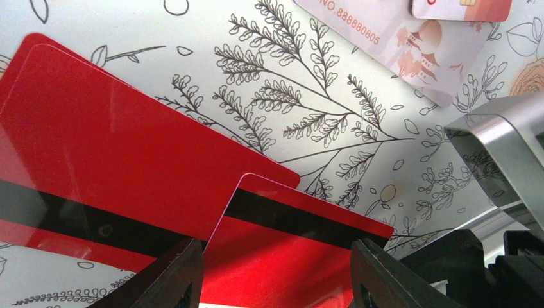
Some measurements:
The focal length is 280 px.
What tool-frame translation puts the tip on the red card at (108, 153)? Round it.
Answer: 2 inches to the left, 2 inches up and 0 inches back.
